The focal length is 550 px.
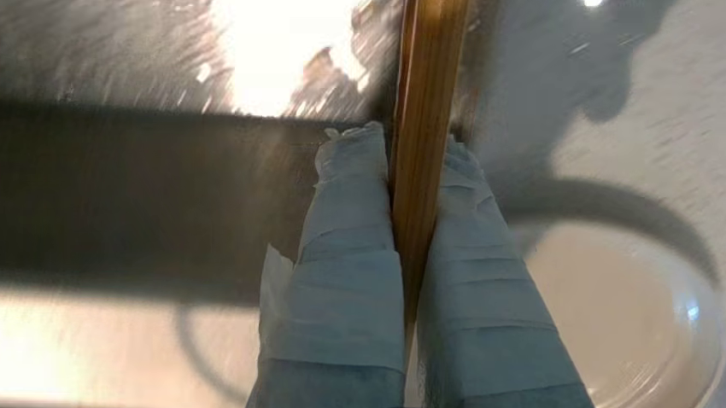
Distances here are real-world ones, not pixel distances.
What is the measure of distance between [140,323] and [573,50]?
0.265 m

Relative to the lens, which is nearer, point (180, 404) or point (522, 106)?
point (522, 106)

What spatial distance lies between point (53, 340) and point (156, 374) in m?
0.062

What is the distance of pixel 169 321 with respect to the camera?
0.313m

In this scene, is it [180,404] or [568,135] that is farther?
[180,404]

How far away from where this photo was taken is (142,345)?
1.049 ft

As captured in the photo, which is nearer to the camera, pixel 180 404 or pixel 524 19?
pixel 524 19

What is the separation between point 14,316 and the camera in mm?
305

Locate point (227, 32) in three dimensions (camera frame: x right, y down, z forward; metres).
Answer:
(-0.061, -0.077, 0.242)

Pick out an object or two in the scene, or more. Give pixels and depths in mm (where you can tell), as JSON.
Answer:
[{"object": "brown chopsticks", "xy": [434, 40]}, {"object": "cream plate", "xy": [635, 331], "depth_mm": 302}]

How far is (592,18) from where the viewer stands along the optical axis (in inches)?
8.82

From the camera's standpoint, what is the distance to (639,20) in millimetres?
224

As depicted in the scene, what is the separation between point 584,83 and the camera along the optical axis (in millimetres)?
237

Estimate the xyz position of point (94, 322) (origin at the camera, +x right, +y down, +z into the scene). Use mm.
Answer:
(-152, 67, 310)

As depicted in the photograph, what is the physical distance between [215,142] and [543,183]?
0.522 feet

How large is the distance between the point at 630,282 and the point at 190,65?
0.242 metres

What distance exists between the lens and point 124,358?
32.3 centimetres

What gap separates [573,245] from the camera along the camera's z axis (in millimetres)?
270
